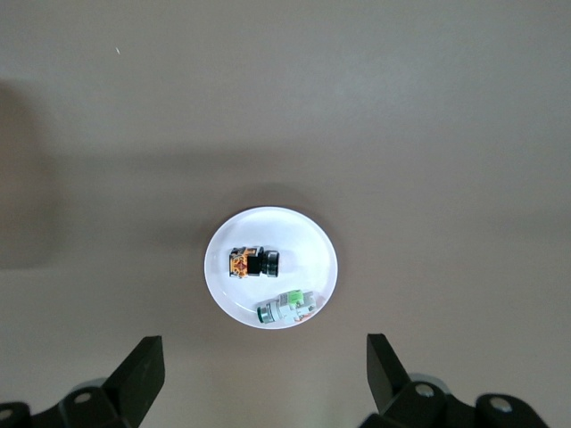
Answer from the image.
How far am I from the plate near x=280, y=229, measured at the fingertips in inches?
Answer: 12.3
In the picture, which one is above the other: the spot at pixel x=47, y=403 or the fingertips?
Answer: the fingertips
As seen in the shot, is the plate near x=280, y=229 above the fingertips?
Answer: yes
